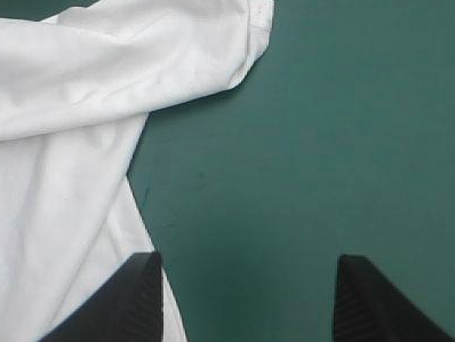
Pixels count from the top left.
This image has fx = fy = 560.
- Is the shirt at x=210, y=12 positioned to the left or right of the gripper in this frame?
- left
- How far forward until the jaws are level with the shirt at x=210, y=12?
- approximately 280 millimetres
